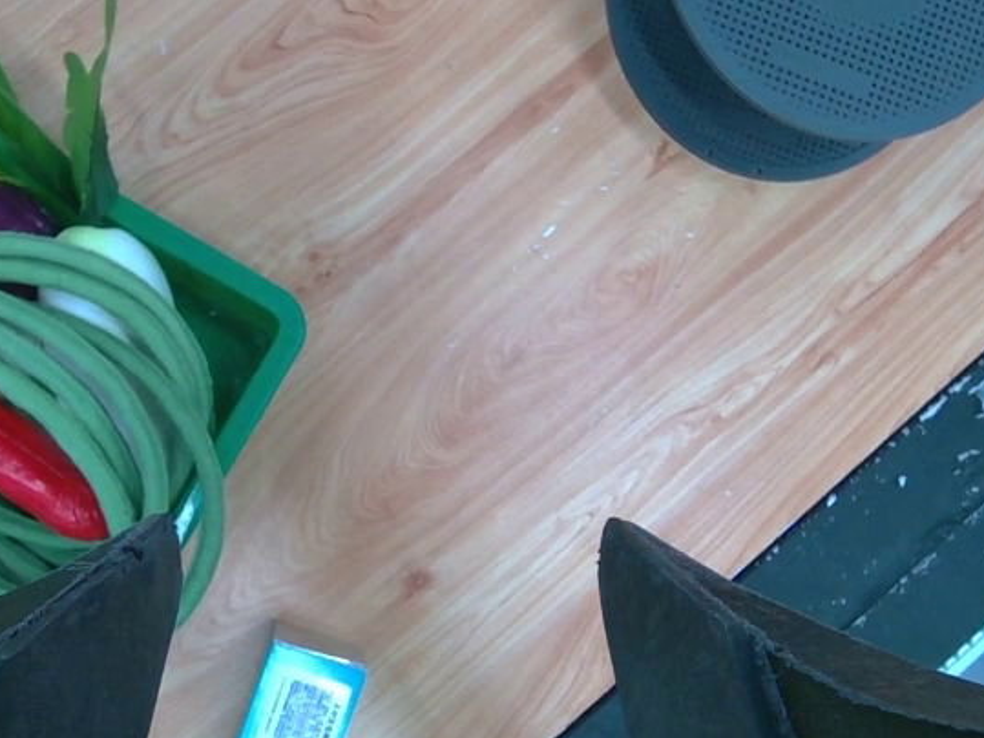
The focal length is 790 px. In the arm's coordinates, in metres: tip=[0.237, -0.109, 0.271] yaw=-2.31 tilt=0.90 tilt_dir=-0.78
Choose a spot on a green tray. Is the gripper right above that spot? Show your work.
Green tray: at (243, 316)
Spot straight below the gripper: (356, 481)
Error right in the image ≈ -0.057 m
Error up in the image ≈ 0.078 m
Image right, in the arm's axes = (cos(yaw), sin(yaw)) = (cos(-2.31), sin(-2.31)) = (-0.674, -0.739)
Image up, in the arm's axes = (-sin(yaw), cos(yaw)) = (0.739, -0.674)
Move = error right × image right + error up × image up = -0.057 × (-0.674, -0.739) + 0.078 × (0.739, -0.674) = (0.096, -0.010) m
Goal = tip + move = (0.237, -0.109) + (0.096, -0.010) = (0.333, -0.119) m
Length of the move = √(0.096² + (-0.010)²) = 0.097 m
Lined up (within 0.02 m)? 0.097 ≥ 0.02, so no
